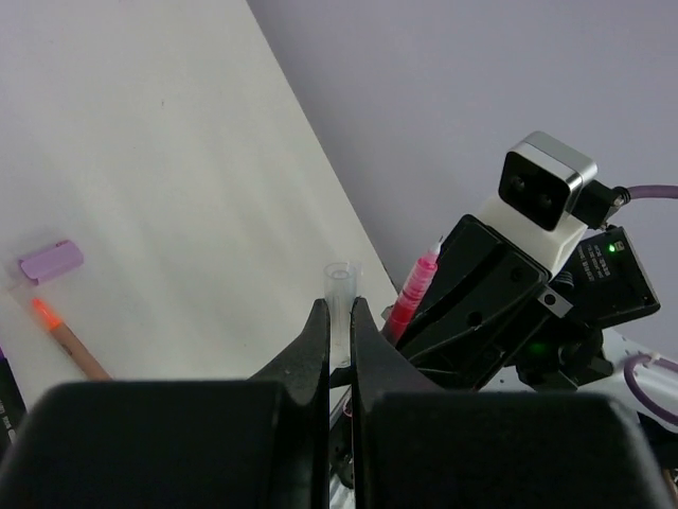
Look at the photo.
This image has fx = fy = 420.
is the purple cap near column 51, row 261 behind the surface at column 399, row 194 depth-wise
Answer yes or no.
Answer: no
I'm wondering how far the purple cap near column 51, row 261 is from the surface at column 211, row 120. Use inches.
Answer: 11.2
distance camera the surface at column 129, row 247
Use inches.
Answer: 15.1
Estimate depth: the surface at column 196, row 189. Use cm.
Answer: 47.0
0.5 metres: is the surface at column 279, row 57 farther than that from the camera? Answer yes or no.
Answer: yes
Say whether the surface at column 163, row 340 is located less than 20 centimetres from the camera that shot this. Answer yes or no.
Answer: no
